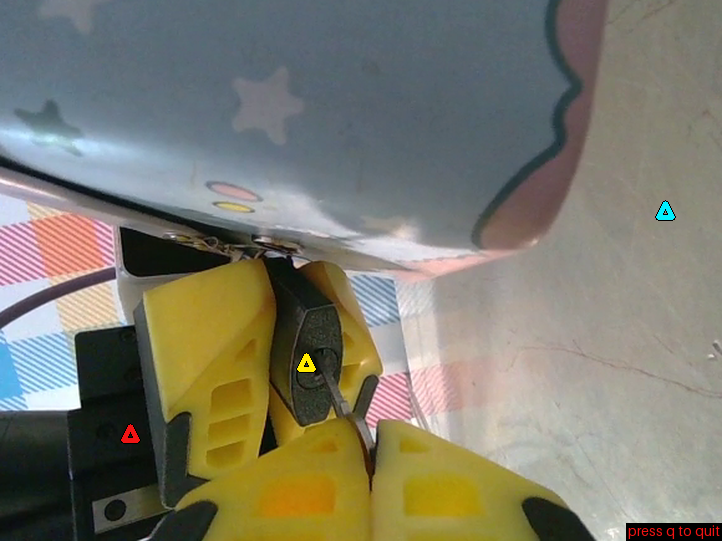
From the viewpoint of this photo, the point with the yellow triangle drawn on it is 11.1 centimeters away.
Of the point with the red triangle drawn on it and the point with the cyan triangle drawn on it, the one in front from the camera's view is the point with the cyan triangle drawn on it.
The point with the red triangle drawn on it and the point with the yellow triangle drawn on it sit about 8.1 centimeters from each other.
